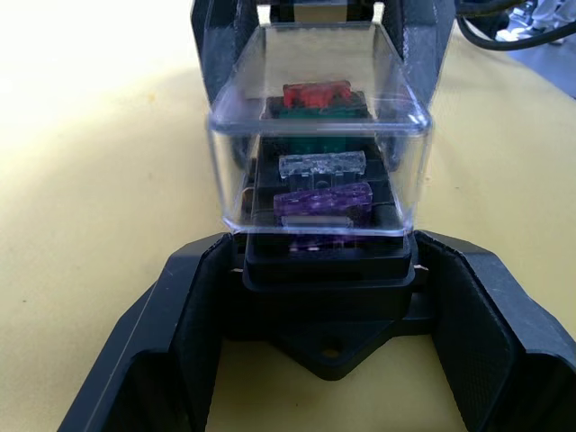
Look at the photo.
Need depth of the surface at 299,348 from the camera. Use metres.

0.077 m.

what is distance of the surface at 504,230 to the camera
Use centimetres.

11.5 cm.

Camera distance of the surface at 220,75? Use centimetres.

9.1 cm.

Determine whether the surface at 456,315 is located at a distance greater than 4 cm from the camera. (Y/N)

Y.

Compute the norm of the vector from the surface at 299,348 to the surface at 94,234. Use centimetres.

8.2 cm.

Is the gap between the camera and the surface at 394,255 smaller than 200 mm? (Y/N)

Y.

